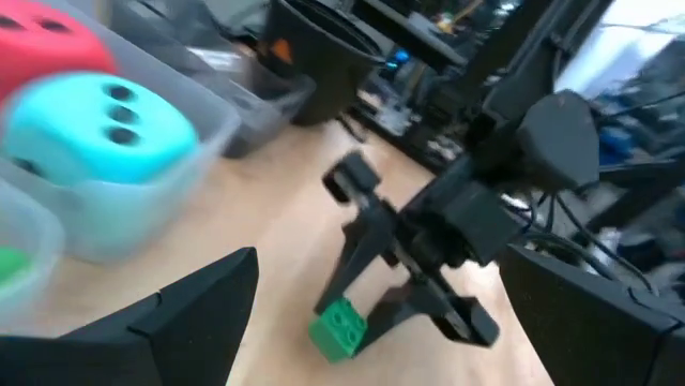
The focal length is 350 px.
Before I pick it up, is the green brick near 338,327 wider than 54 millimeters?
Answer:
no
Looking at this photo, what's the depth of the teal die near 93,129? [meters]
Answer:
~0.192 meters
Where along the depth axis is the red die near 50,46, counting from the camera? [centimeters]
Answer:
~22.1 centimeters
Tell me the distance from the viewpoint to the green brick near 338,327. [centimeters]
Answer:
~23.7 centimeters
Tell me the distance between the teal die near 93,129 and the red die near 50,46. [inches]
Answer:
~3.2 inches
